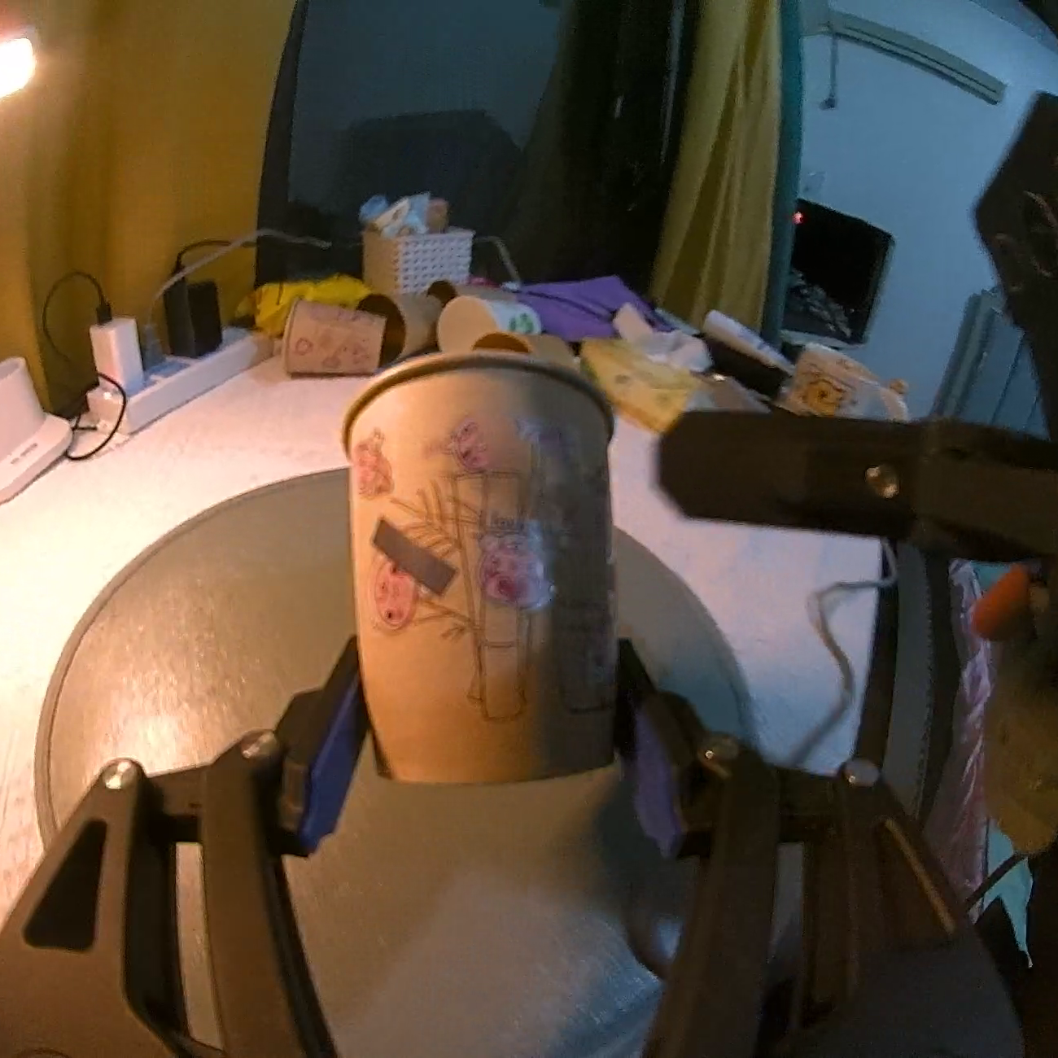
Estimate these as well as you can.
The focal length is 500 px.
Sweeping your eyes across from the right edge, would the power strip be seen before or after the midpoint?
after
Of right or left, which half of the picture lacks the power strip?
right
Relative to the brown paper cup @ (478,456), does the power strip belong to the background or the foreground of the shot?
the background
